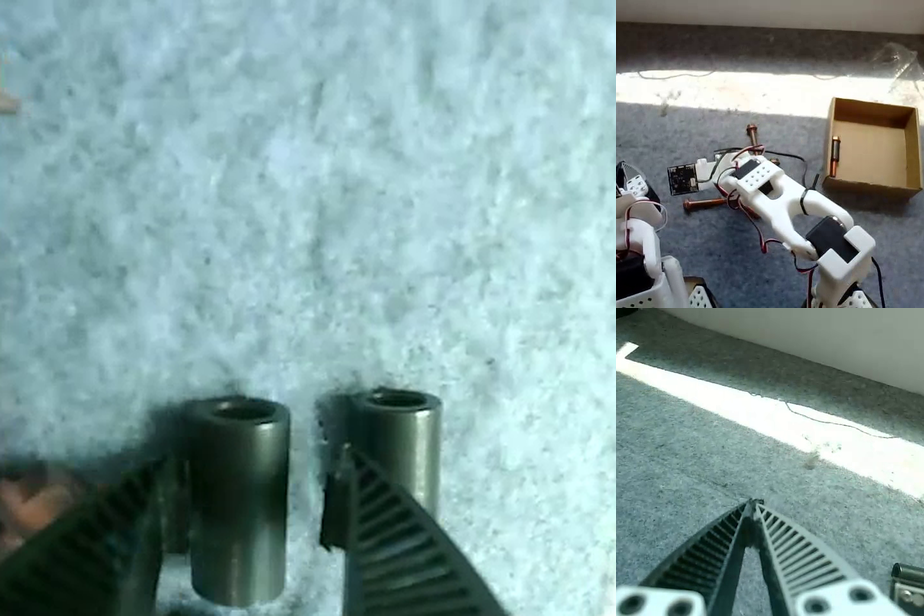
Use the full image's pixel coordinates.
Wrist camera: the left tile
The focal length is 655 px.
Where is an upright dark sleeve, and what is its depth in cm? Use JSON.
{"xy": [239, 497], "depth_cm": 10.9}
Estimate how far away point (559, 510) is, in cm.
16.8
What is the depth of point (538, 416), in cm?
15.8
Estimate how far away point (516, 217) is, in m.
0.143
